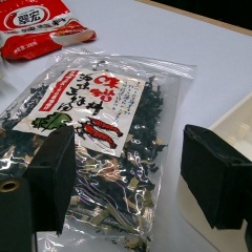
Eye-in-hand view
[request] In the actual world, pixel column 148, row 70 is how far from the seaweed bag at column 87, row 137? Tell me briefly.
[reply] Around 14.3 cm.
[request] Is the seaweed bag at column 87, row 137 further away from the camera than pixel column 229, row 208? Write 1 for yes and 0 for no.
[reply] 1
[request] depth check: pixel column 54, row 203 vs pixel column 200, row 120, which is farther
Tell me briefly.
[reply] pixel column 200, row 120
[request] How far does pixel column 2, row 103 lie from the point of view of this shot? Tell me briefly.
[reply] Roughly 26.0 cm from the viewpoint.
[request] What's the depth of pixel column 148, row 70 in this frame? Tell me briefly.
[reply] The depth is 29.6 cm.
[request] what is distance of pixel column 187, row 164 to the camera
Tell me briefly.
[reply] Roughly 9.5 cm.
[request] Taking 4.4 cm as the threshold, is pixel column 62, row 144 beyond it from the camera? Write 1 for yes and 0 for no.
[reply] 1
